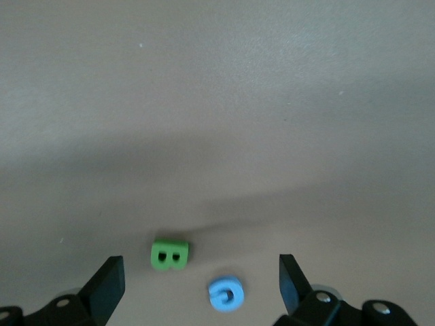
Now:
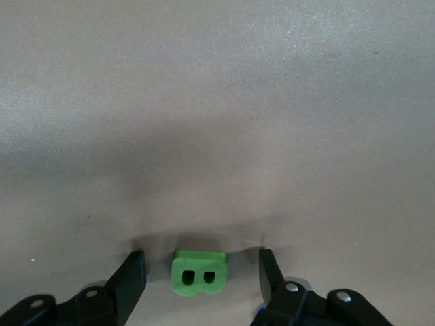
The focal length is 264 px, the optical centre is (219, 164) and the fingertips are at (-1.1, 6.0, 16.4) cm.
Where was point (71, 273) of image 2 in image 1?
[86, 252]
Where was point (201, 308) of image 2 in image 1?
[170, 279]
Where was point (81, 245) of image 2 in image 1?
[94, 232]
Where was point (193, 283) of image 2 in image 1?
[165, 261]
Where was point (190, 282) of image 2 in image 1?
[163, 260]
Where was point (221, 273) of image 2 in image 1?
[184, 255]
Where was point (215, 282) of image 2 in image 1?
[180, 261]
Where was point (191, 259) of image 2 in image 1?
[164, 244]
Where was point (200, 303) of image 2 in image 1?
[170, 276]
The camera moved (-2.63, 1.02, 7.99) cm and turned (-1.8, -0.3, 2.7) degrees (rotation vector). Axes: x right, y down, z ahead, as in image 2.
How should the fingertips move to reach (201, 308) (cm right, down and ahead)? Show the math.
In image 1: (170, 279)
Lens distortion: small
Without the rotation = (170, 279) rotated by (1.8, 0.3, -2.7) degrees = (177, 271)
Disparity in y = 271 − 308 = -37 px
Pixels from centre = 271 − 164 = 107 px
Depth = (focal length × move down − pixels from centre × move ahead) / disparity = (264 × 1.02 − 107 × 7.99) / (-37) = (269.28 − 854.93) / (-37) = -585.65 / (-37) = 15.8 cm
Right of the camera = (x − centre x) × depth / focal length = (201 − 219) × 15.8 / 264 = -1.1 cm
Down from the camera = (y − centre y) × depth / focal length = (308 − 164) × 15.8 / 264 = 8.6 cm
From the fingertips = (right, down, depth) − fingertips = (-1.1, 8.6, 15.8) − (-1.1, 6.0, 16.4) = (0.0, 2.6, -0.6) cm
Between the fingers? no
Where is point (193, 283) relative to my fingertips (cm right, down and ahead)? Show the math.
In image 1: (165, 261)
Lens distortion: small
Without the rotation = (165, 261) rotated by (1.8, 0.3, -2.7) degrees = (171, 254)
Disparity in y = 254 − 283 = -29 px
Pixels from centre = 254 − 164 = 90 px
Depth = (focal length × move down − pixels from centre × move ahead) / disparity = (264 × 1.02 − 90 × 7.99) / (-29) = (269.28 − 719.1) / (-29) = -449.82 / (-29) = 15.5 cm
Right of the camera = (x − centre x) × depth / focal length = (193 − 219) × 15.5 / 264 = -1.5 cm
Down from the camera = (y − centre y) × depth / focal length = (283 − 164) × 15.5 / 264 = 7.0 cm
From the fingertips = (right, down, depth) − fingertips = (-1.5, 7.0, 15.5) − (-1.1, 6.0, 16.4) = (-0.4, 1.0, -0.9) cm
Between the fingers? yes
